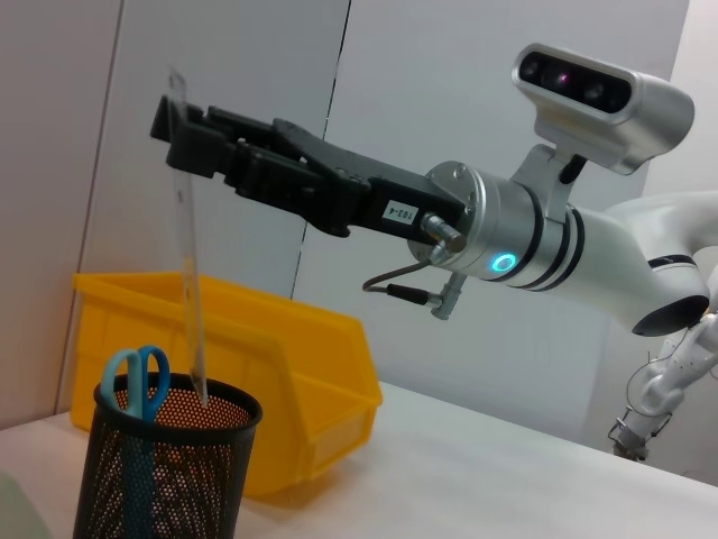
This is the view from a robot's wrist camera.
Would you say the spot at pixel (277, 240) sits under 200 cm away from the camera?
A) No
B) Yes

B)

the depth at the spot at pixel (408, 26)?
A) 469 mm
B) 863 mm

B)

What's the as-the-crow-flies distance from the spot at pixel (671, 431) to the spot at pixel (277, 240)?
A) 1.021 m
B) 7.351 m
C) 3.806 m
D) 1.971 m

D)

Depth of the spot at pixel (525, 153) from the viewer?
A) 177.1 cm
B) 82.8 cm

B)

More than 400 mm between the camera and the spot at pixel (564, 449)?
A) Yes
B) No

A)

